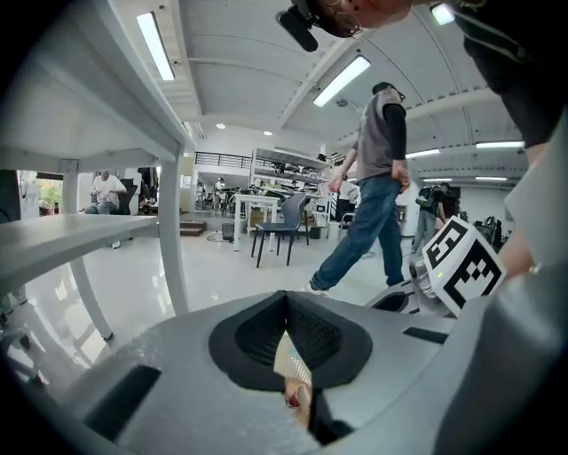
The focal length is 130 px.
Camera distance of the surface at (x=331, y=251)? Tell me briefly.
The camera is 7.1 ft from the surface at (x=331, y=251).
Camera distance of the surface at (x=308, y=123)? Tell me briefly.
The camera is 9.7 ft from the surface at (x=308, y=123).
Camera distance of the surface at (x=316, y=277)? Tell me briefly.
The camera is 2.7 ft from the surface at (x=316, y=277).
